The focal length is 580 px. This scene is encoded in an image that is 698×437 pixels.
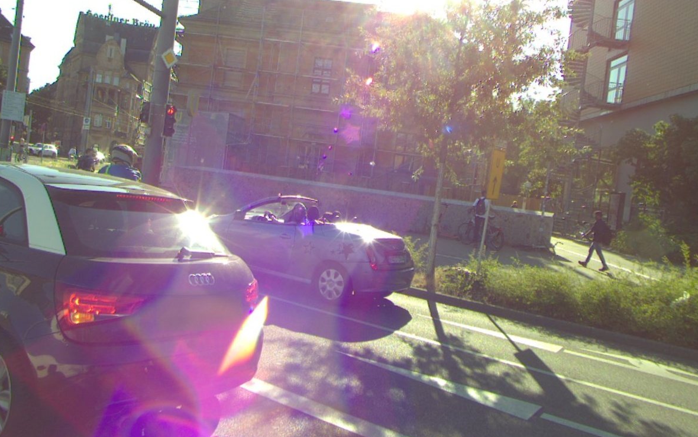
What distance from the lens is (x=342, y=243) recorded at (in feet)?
27.3

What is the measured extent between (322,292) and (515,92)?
5298mm

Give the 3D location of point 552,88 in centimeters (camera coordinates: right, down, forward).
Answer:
(375, -232, 1099)

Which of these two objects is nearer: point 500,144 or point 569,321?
point 569,321

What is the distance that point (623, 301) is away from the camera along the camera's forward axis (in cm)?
963

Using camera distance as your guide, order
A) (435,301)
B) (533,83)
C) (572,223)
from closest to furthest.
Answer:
(435,301)
(533,83)
(572,223)

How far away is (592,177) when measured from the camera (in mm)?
36991

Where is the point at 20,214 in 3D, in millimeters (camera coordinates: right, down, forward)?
(-1815, -20, 3111)

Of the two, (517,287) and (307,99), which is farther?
(307,99)

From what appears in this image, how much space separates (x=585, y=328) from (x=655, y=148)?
21.2 meters

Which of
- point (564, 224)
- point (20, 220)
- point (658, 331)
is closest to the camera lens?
point (20, 220)

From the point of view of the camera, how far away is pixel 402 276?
28.5ft

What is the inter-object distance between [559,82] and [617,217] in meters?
21.5

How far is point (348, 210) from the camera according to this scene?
21.9m

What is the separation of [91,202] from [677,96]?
105 ft

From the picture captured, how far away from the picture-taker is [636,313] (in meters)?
9.16

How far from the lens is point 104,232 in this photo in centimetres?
304

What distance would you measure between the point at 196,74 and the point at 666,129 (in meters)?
28.2

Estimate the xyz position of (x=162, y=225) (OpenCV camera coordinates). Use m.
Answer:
(-1.16, 0.05, 3.55)

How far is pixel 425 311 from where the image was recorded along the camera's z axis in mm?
9028

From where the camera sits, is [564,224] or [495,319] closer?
[495,319]

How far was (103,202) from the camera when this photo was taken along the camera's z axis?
322 centimetres

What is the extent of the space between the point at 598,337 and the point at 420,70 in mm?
5172
